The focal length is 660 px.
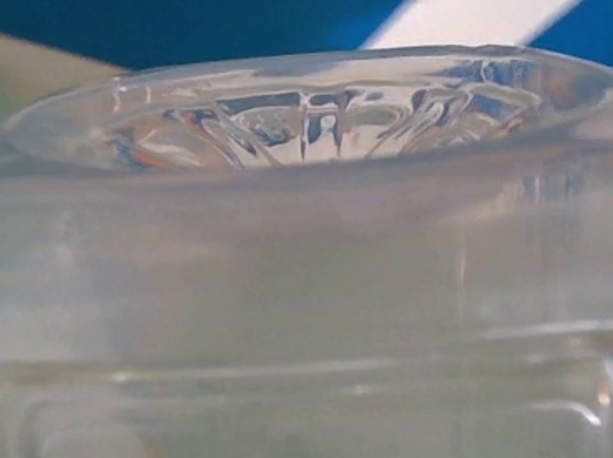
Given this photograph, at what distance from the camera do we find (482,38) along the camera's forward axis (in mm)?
540

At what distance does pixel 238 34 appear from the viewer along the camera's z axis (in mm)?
492

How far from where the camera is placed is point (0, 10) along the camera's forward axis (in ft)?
1.438

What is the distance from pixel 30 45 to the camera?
0.470m

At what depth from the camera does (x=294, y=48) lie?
20.31 inches

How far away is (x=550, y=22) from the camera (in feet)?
1.753

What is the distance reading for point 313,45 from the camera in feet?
1.699
